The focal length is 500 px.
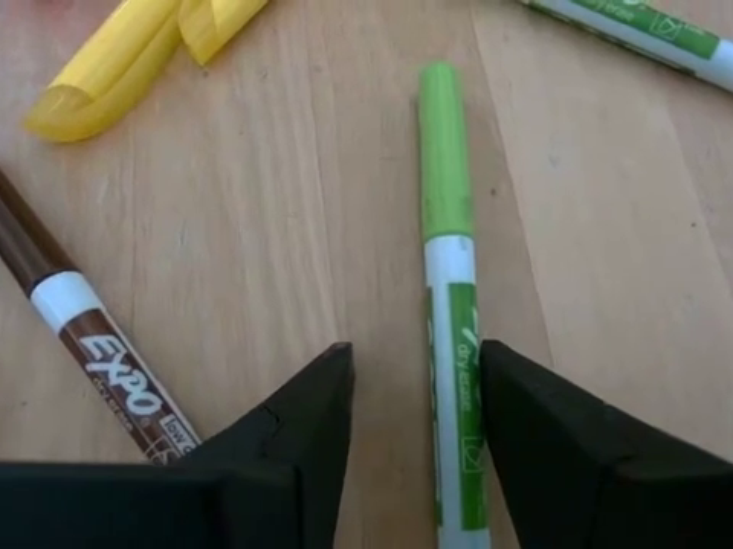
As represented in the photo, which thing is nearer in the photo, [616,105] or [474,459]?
[474,459]

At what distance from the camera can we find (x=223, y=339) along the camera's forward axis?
105mm

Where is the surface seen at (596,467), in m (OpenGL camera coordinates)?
(0.028, -0.023, -0.060)

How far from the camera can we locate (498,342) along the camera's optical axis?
10.4cm

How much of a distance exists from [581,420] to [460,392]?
0.032 metres

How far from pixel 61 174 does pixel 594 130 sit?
12.7 centimetres

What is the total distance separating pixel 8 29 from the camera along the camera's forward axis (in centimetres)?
11.9

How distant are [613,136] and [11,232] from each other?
137mm

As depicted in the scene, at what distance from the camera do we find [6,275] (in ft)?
0.346

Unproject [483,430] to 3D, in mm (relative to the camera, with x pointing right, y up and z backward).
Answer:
(23, -31, -99)

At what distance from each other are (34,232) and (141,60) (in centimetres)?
4.8

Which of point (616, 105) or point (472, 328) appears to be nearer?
point (472, 328)

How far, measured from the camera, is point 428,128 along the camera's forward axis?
11.3 centimetres

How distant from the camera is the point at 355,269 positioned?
11.1 centimetres

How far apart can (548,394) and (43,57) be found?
0.135 metres

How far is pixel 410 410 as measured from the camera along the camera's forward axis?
10.4 cm

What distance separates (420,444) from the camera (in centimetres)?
10.3

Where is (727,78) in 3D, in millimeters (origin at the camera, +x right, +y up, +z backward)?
(91, 49, -125)

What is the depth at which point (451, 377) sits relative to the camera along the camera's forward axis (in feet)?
0.325
